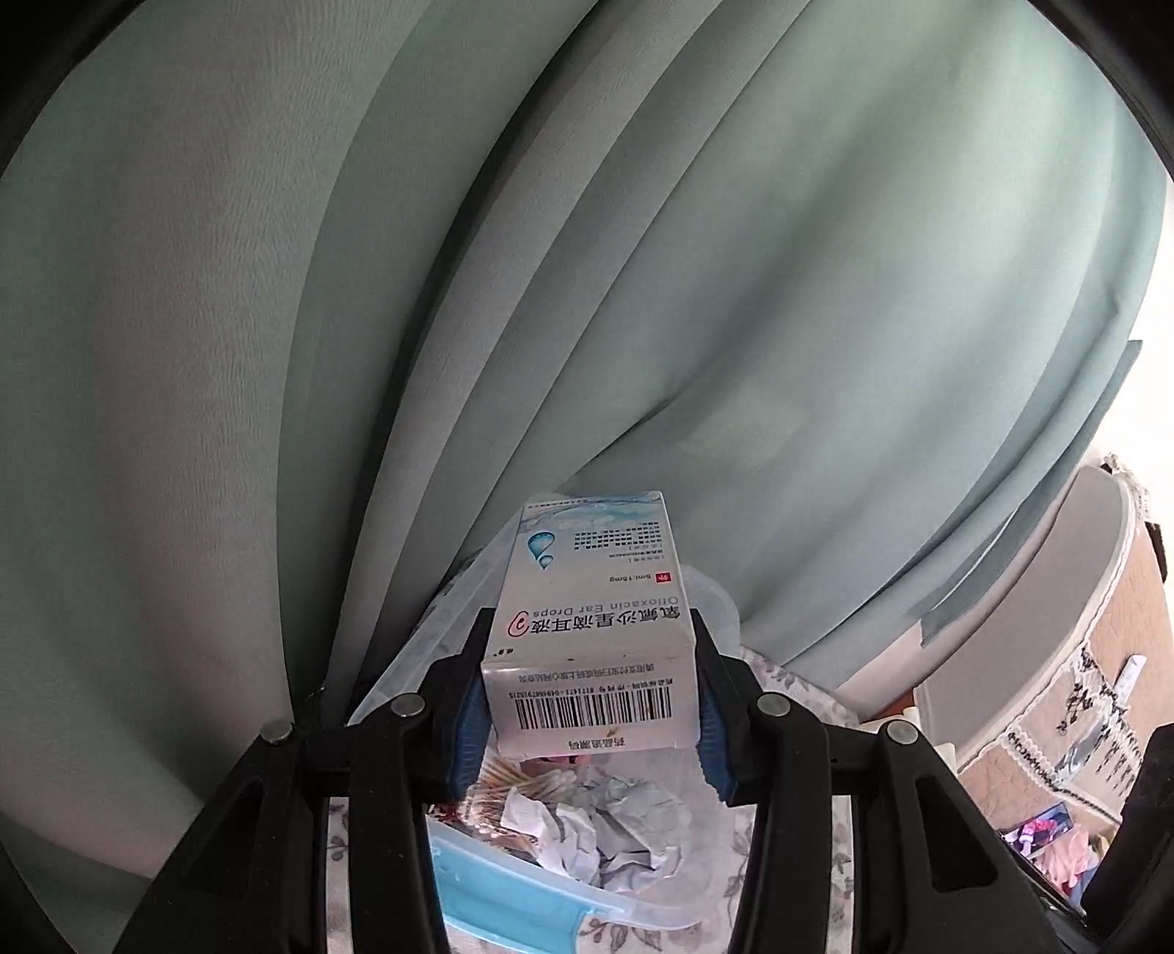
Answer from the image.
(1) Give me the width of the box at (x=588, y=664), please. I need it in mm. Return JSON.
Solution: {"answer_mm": 45}
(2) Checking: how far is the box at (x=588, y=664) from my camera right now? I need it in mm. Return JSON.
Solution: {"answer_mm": 87}
